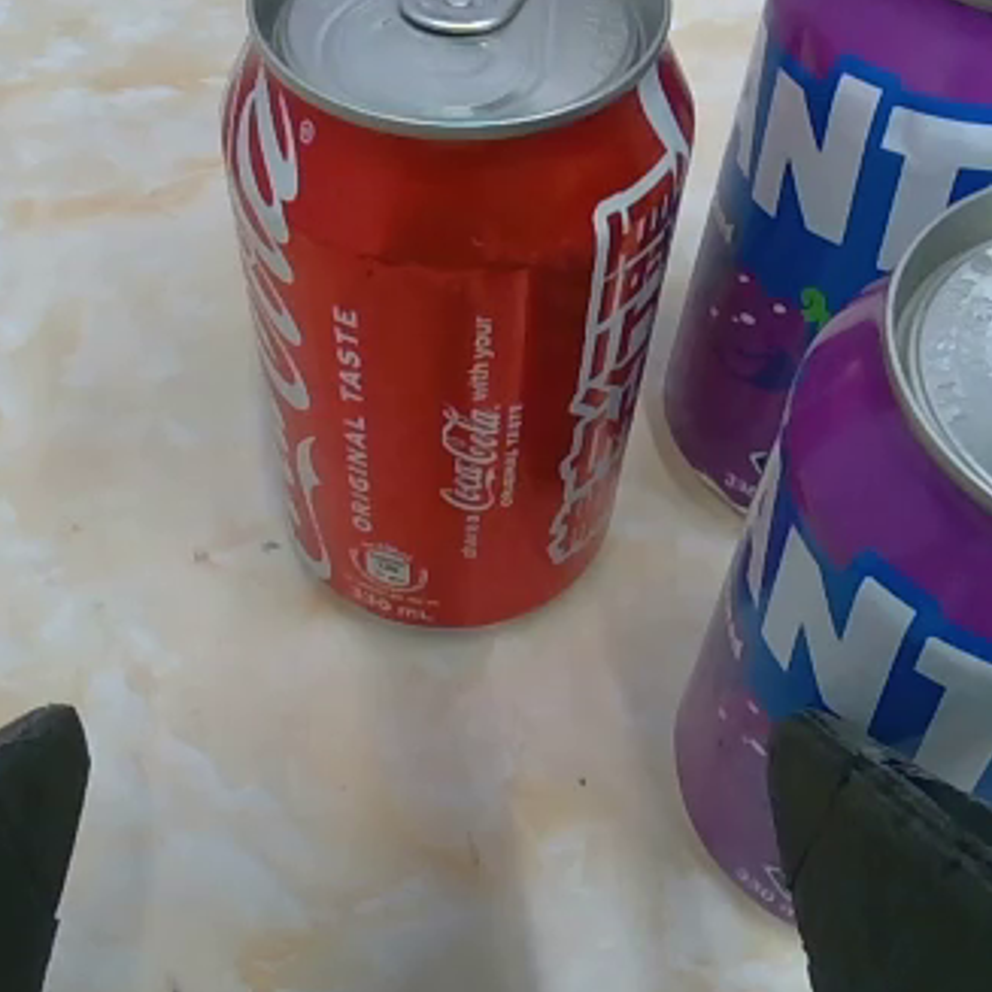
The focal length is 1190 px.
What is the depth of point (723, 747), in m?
0.181
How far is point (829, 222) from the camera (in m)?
0.180
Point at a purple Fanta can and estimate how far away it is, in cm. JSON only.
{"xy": [981, 25], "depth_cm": 15.3}
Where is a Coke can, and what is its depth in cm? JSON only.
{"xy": [459, 110], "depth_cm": 14.1}
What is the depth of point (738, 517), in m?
0.248
